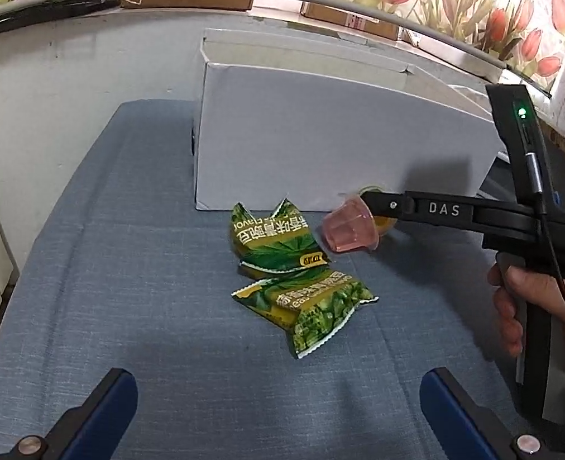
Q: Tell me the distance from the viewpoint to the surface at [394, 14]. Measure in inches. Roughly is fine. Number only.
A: 20
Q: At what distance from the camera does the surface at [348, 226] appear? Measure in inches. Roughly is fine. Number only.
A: 10
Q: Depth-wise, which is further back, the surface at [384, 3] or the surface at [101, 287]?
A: surface at [384, 3]
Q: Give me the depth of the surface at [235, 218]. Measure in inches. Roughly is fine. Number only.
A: 9
